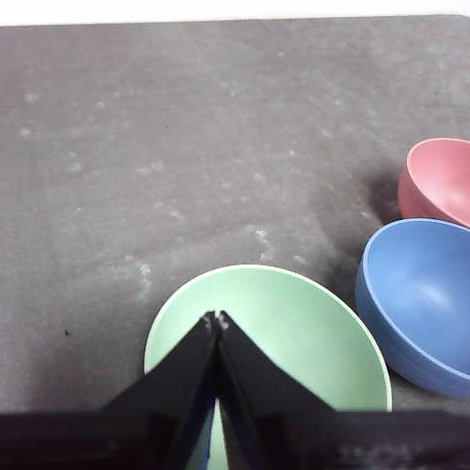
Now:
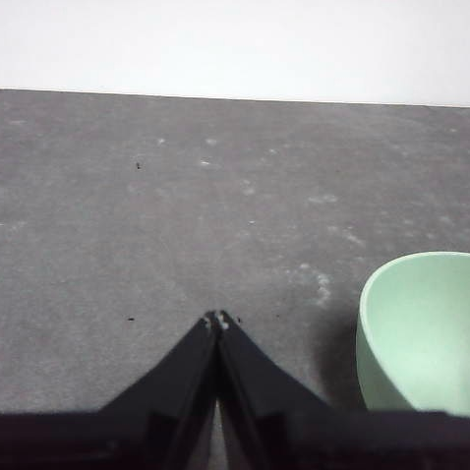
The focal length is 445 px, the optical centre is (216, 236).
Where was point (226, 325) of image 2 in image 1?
on the gripper
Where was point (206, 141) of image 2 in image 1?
[26, 97]
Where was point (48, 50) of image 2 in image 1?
out of view
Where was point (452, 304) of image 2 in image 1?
[235, 302]
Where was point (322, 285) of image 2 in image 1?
[144, 276]
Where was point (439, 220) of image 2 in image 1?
[253, 178]
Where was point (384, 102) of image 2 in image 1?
[219, 18]
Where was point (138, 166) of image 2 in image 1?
out of view
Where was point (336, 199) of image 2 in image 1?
[163, 165]
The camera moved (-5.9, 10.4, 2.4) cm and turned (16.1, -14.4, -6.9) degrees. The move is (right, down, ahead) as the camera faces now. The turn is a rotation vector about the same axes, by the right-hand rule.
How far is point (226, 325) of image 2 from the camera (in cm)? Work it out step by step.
In image 1: it moves with the camera, so can't triangulate
Depth ≈ 11.9 cm
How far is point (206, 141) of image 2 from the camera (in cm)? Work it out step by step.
In image 1: (26, 97)
Lens distortion: small
With the camera's turn undone = (26, 97) rotated by (-16.1, 14.4, 6.9) degrees = (162, 218)
Shift in y = 218 - 141 = 77 px
Pixels from centre = 218 - 236 = -18 px
Depth = (focal length * move down - pixels from centre * move ahead) / shift = (445 * 10.4 - (-18) * 2.4) / 77 = (4628 - (-43.2)) / 77 = 4671.2 / 77 = 60.7 cm
